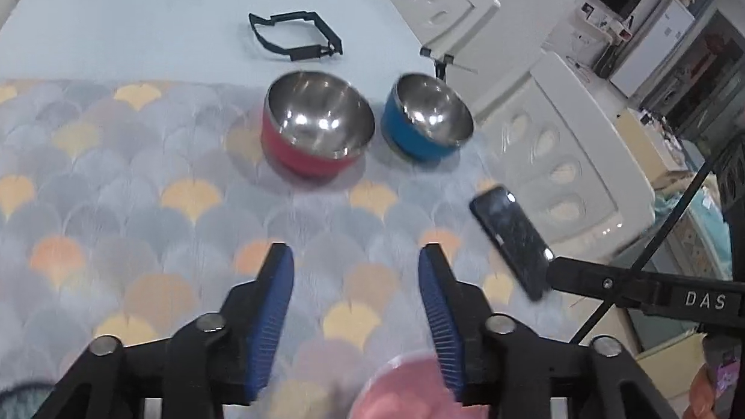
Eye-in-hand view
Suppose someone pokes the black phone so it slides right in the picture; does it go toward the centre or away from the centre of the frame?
away from the centre
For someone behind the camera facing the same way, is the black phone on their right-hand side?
yes
